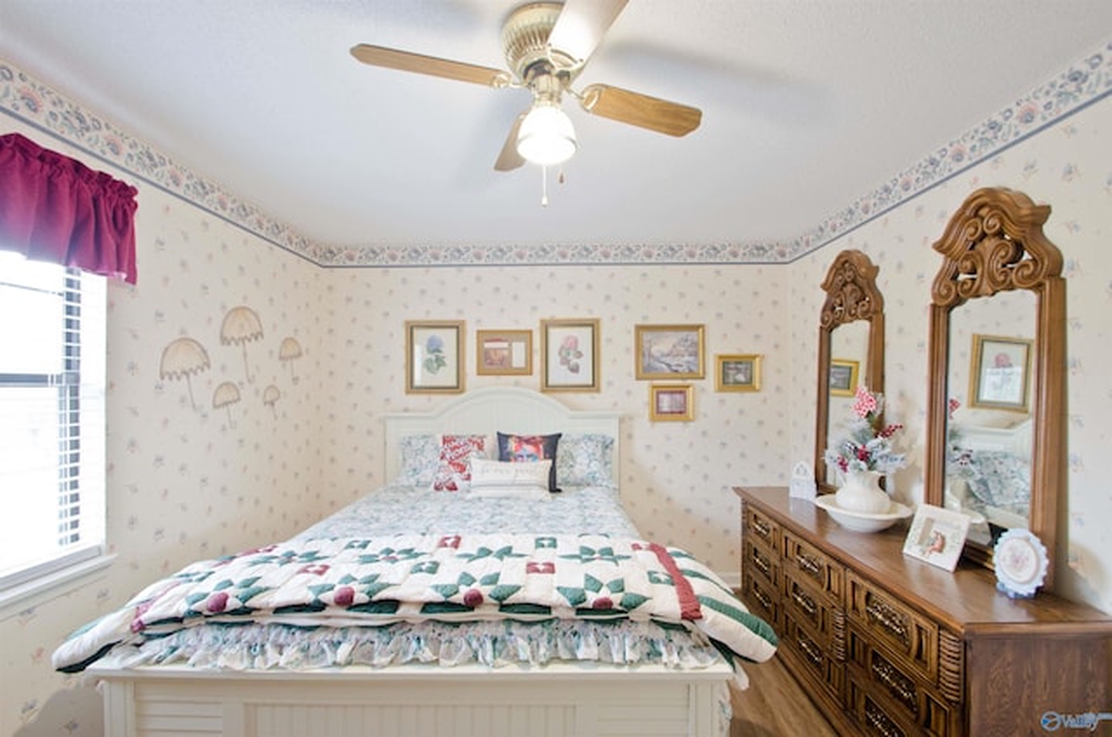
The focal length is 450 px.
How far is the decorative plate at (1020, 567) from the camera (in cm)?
141.1
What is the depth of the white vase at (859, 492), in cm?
204.5
